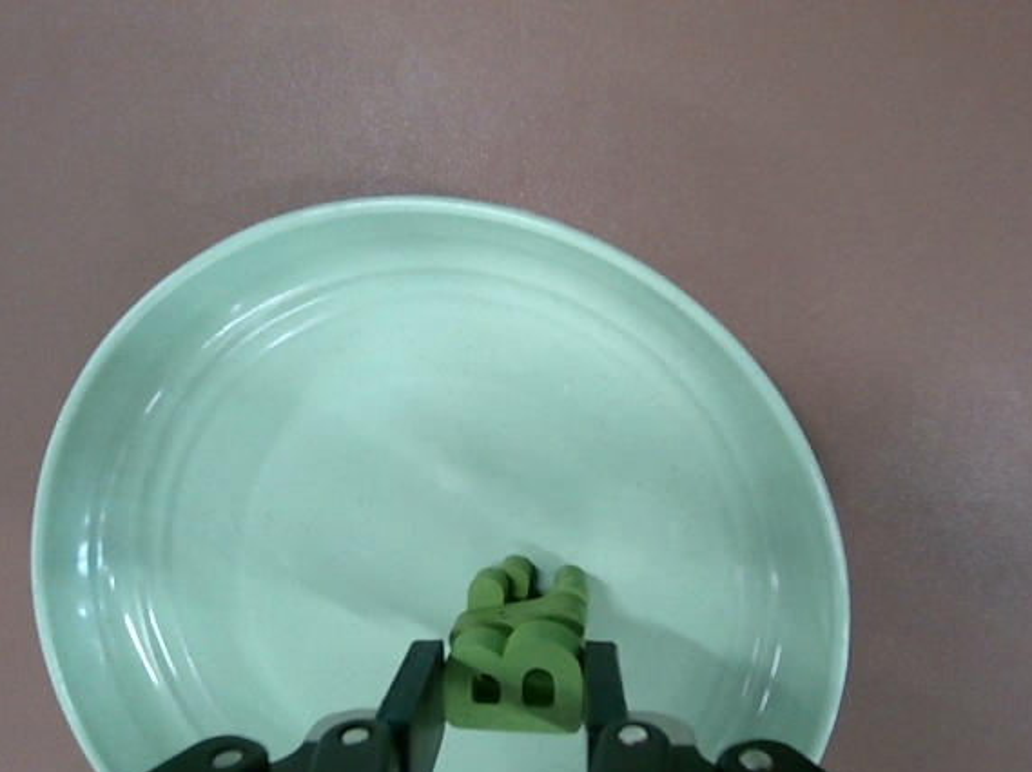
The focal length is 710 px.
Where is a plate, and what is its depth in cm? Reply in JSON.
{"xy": [378, 397], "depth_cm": 18.3}
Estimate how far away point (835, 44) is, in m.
0.16
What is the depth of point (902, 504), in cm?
18.0
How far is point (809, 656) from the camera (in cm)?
16.6
